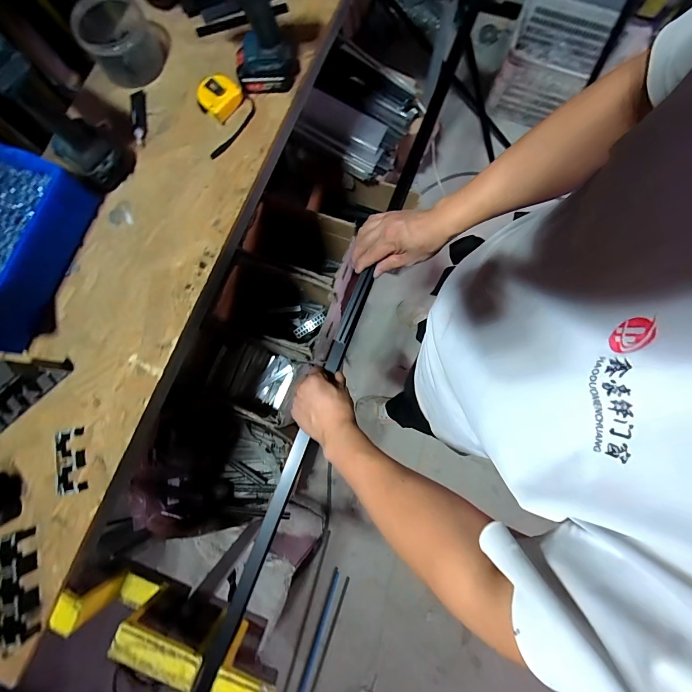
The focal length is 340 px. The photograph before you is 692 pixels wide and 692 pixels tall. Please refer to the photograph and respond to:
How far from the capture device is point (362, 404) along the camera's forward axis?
4.532ft

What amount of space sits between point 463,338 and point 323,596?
140.1cm

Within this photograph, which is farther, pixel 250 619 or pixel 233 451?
pixel 233 451

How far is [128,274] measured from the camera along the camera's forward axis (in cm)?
55.5

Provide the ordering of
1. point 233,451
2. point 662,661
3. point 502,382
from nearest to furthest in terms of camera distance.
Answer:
point 662,661
point 502,382
point 233,451

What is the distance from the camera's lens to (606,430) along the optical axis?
0.20 meters

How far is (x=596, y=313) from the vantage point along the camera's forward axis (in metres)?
0.22

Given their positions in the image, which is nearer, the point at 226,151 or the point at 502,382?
the point at 502,382

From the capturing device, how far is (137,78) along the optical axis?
0.62 meters

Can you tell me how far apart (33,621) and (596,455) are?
2.339 feet

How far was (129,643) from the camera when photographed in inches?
18.83

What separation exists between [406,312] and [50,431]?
47.78 inches

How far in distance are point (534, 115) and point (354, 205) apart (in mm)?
1026

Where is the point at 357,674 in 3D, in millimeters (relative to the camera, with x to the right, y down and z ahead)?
(47, 1252, 1298)

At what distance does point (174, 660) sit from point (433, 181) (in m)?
1.74

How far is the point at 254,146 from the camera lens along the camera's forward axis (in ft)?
1.94

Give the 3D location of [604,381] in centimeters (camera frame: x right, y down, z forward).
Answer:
(14.4, 1.9, 18.9)

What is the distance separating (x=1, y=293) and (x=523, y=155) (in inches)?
30.00

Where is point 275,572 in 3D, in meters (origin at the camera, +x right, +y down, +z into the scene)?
(-0.215, 0.692, 1.039)

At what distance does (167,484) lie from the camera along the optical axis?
98.6 centimetres

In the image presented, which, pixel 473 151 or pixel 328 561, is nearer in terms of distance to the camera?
pixel 328 561

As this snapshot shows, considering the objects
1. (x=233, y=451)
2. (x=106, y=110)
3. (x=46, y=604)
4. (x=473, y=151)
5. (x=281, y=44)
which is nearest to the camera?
(x=46, y=604)

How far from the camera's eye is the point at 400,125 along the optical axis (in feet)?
3.49
